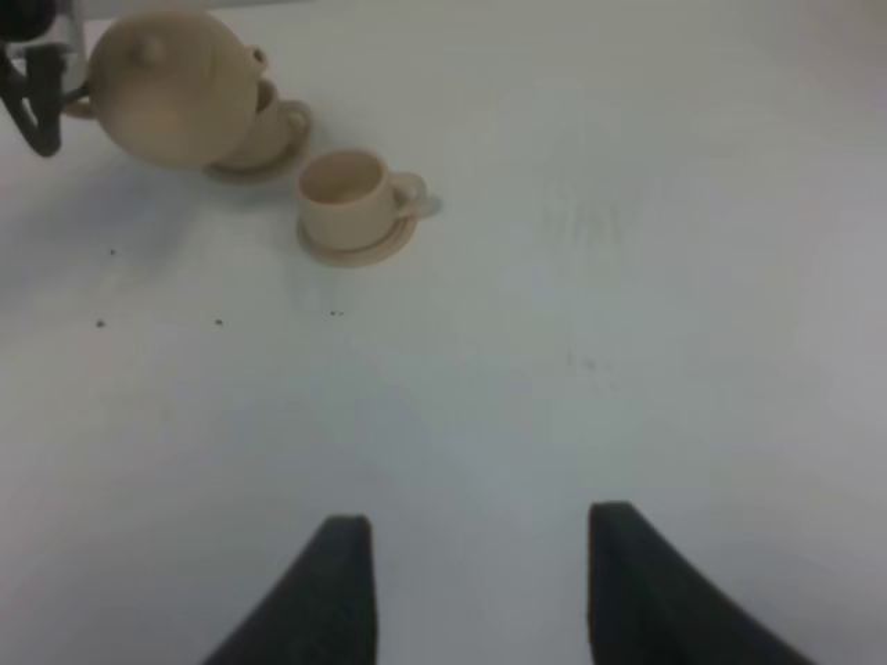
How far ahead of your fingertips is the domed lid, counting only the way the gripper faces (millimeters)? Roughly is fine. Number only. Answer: 365
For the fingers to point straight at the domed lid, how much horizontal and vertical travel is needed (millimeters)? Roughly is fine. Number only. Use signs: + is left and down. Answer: [133, -26]
